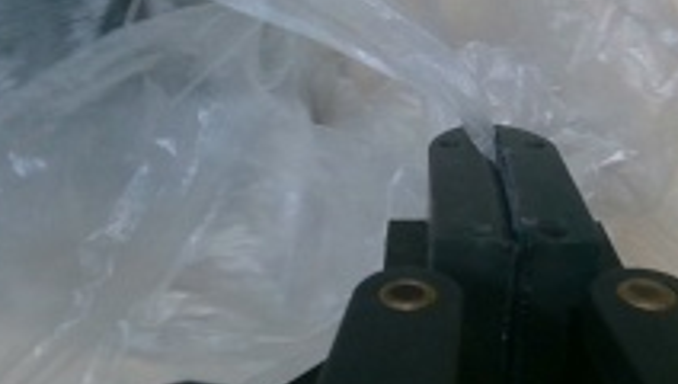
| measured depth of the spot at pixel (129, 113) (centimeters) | 19.0 |
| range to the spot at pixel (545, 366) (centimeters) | 7.9 |
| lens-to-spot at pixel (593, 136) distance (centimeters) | 15.1 |
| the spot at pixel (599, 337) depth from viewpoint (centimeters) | 6.8 |
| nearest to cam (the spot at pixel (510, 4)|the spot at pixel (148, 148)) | spot at pixel (510, 4) |
